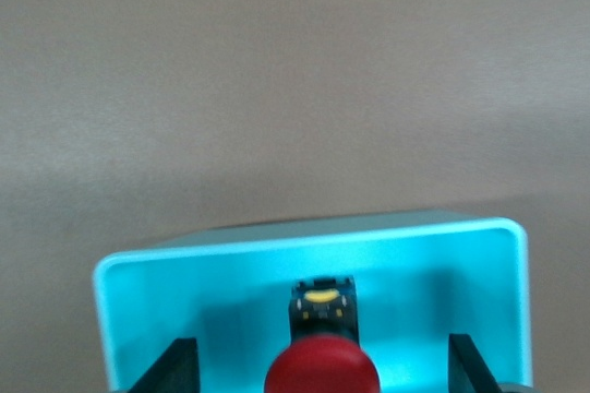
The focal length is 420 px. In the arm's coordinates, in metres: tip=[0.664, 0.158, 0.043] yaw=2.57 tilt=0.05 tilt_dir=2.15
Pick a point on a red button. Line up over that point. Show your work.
Red button: at (322, 383)
Where the gripper would land: (325, 345)
Error right in the picture ~ 0.000 m
Error up in the picture ~ 0.004 m
Picture right, in the arm's axes = (cos(yaw), sin(yaw)) = (cos(2.57), sin(2.57)) = (-0.841, 0.541)
Picture up, in the arm's axes = (-sin(yaw), cos(yaw)) = (-0.541, -0.841)
Move = error right * picture right + error up * picture up = 0.000 * (-0.841, 0.541) + 0.004 * (-0.541, -0.841) = (-0.002, -0.003) m
Target = tip + move = (0.664, 0.158) + (-0.002, -0.003) = (0.662, 0.155) m
Length of the move = sqrt((-0.002)**2 + (-0.003)**2) = 0.004 m
Lined up before the move (within 0.02 m)? 0.004 < 0.02, so yes
